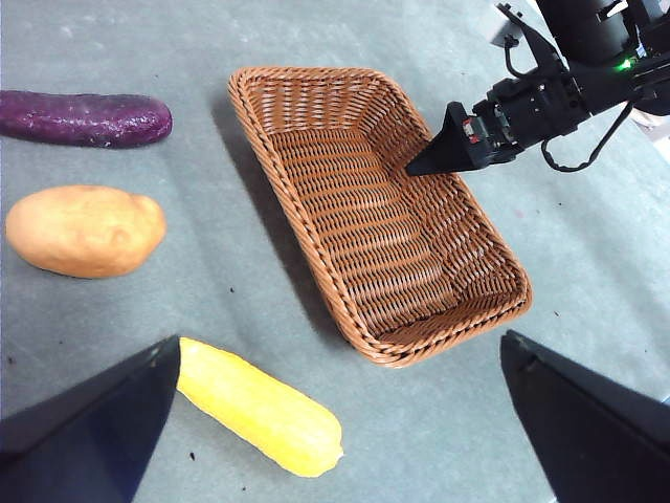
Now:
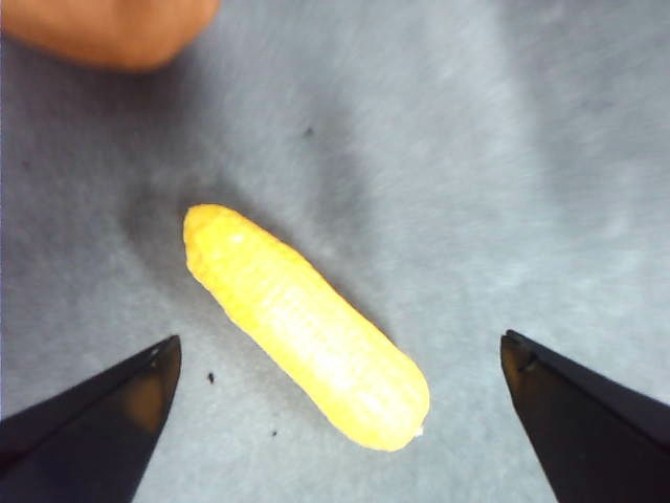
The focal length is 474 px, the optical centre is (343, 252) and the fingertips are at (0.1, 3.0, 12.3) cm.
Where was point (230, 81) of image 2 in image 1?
[177, 271]
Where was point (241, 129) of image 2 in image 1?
[188, 297]
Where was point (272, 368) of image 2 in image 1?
[234, 442]
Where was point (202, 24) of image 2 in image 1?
[158, 242]
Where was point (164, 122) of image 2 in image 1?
[141, 301]
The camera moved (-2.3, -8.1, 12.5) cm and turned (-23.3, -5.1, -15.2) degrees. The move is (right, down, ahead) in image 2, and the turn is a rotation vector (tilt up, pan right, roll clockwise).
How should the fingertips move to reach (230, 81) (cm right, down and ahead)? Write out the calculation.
In image 1: (177, 271)
Lens distortion: small
Without the rotation = (177, 271) rotated by (23.3, 5.1, 15.2) degrees = (238, 31)
Disparity in y = 31 - 81 = -50 px
Pixels from centre = 31 - 252 = -221 px
Depth = (focal length * move down - pixels from centre * move ahead) / disparity = (474 * (-8.1) - (-221) * 12.5) / (-50) = (-3839.4 - (-2762.5)) / (-50) = -1076.9 / (-50) = 21.5 cm
Right of the camera = (x - centre x) * depth / focal length = (230 - 343) * 21.5 / 474 = -5.1 cm
Down from the camera = (y - centre y) * depth / focal length = (81 - 252) * 21.5 / 474 = -7.8 cm
From the fingertips = (right, down, depth) - fingertips = (-5.1, -7.8, 21.5) - (0.1, 3.0, 12.3) = (-5.2, -10.8, 9.2) cm
Between the fingers? no
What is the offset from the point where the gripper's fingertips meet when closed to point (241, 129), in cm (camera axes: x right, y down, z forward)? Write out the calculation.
In image 1: (188, 297)
Lens distortion: small
Without the rotation = (188, 297) rotated by (23.3, 5.1, 15.2) degrees = (245, 63)
Disparity in y = 63 - 129 = -66 px
Pixels from centre = 63 - 252 = -189 px
Depth = (focal length * move down - pixels from centre * move ahead) / disparity = (474 * (-8.1) - (-189) * 12.5) / (-66) = (-3839.4 - (-2362.5)) / (-66) = -1476.9 / (-66) = 22.4 cm
Right of the camera = (x - centre x) * depth / focal length = (241 - 343) * 22.4 / 474 = -4.8 cm
Down from the camera = (y - centre y) * depth / focal length = (129 - 252) * 22.4 / 474 = -5.8 cm
From the fingertips = (right, down, depth) - fingertips = (-4.8, -5.8, 22.4) - (0.1, 3.0, 12.3) = (-4.9, -8.8, 10.1) cm
Between the fingers? no
